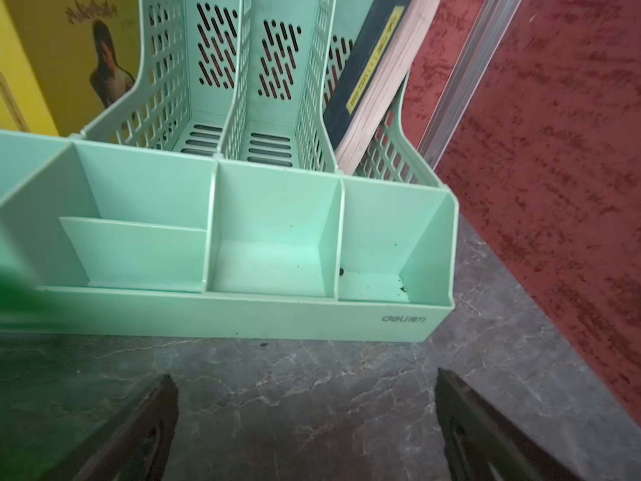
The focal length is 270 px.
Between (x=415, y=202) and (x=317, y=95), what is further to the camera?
(x=317, y=95)

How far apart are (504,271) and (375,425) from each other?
0.748ft

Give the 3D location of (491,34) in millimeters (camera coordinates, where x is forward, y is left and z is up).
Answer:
(391, -237, 268)

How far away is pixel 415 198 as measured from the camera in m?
0.195

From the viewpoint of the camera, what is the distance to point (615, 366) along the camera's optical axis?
264 millimetres

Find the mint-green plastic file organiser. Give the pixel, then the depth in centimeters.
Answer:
[275,216], 19.2 centimeters

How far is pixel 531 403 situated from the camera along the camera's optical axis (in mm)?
201

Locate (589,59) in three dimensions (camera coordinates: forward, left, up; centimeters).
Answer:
(28.7, -26.8, 16.9)

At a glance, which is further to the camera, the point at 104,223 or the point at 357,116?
the point at 357,116

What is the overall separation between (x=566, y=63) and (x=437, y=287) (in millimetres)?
296

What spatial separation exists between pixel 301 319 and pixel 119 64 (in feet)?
0.903

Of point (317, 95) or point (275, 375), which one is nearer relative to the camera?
point (275, 375)

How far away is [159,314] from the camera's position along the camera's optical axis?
0.152 metres

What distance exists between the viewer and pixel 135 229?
0.146m

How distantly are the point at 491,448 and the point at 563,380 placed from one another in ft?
0.691

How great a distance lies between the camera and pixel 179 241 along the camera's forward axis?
0.157 m

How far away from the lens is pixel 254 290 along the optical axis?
188 millimetres

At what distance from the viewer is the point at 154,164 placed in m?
0.154
